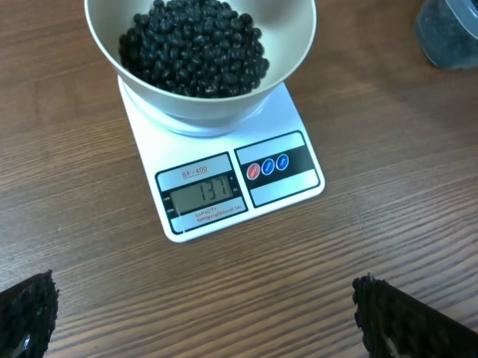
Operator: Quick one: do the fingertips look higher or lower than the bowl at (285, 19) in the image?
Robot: In the image, the fingertips appear lower than the bowl at (285, 19).
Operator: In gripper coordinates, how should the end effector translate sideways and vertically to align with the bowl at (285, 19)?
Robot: In the gripper's own frame, pointing the fingers straight at the bowl at (285, 19) calls for a shift of 2.4 inches to the right and 2.9 inches up.
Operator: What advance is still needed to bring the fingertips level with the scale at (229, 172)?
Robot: 7.4 inches or so.
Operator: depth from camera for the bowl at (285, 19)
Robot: That's 10.8 inches.
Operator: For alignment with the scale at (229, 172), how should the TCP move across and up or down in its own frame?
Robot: Shift 0.6 inches to the right and 1.9 inches down.
